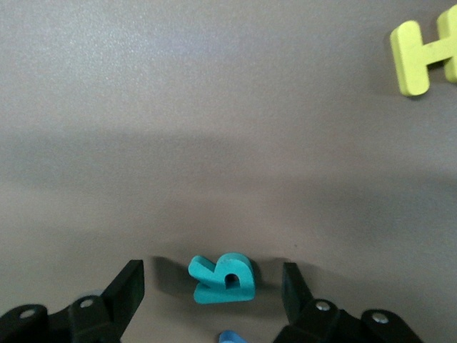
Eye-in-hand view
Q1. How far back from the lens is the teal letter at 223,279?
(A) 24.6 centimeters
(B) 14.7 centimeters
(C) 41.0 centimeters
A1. (B) 14.7 centimeters

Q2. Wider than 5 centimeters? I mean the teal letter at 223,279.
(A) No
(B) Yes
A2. (A) No

